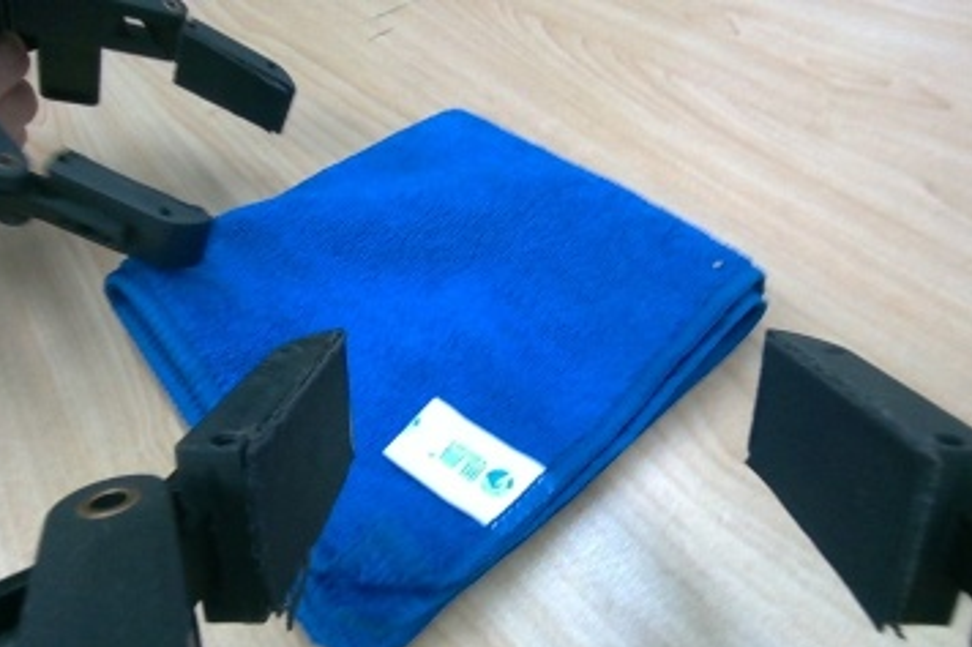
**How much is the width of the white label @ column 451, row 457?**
1.9 centimeters

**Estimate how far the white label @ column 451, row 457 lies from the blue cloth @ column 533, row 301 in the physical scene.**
5.3 centimeters

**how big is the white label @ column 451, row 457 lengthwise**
3.4 centimeters

